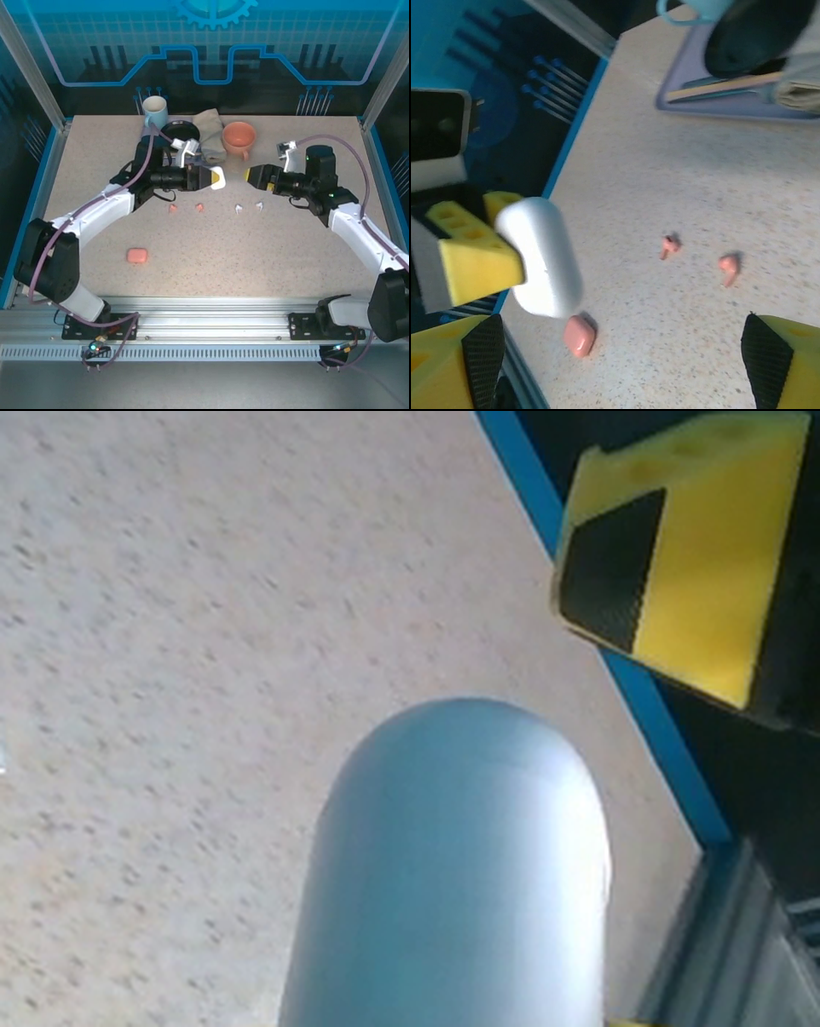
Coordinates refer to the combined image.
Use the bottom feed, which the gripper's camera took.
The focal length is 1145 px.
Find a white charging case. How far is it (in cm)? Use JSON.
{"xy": [446, 973], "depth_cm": 6.5}
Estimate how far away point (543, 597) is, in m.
0.639
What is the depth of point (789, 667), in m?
0.227
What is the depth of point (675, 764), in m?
0.736
